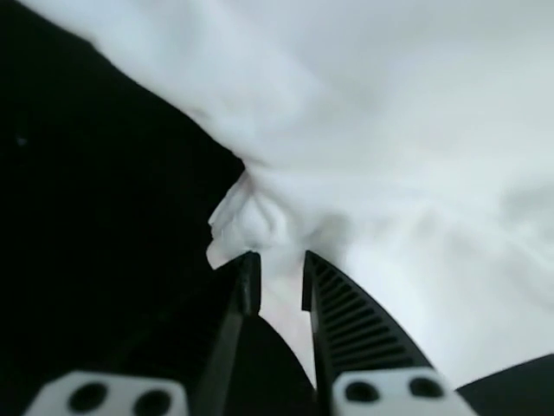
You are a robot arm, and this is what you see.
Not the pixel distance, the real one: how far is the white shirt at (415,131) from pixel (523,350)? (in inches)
4.6 inches

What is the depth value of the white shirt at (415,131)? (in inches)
5.9 inches

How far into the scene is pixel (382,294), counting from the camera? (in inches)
6.7 inches

